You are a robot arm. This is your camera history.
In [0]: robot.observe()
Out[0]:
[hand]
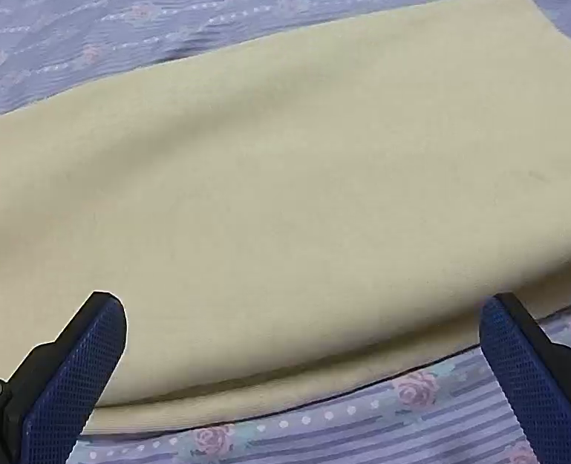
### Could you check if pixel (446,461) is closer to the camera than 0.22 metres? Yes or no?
Yes

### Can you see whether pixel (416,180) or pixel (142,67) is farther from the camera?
Pixel (142,67)

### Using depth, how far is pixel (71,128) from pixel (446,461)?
0.296 metres

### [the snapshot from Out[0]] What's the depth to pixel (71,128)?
0.286 metres

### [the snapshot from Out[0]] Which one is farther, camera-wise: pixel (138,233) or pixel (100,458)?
Pixel (138,233)

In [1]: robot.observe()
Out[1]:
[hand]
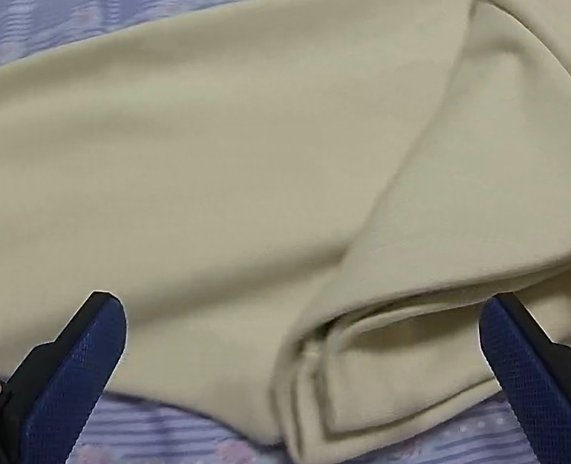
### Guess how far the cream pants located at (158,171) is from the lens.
0.236 metres

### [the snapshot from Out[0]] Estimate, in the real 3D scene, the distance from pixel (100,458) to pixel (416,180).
0.208 metres

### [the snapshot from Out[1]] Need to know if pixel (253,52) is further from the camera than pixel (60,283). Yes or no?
Yes

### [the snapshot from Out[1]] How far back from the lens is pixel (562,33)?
0.232 metres

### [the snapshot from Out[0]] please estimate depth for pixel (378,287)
0.190 metres

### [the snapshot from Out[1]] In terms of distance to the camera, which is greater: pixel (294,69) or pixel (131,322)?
Pixel (294,69)

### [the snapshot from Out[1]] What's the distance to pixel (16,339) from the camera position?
0.206 metres

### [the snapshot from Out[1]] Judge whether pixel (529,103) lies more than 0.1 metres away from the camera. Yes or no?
Yes

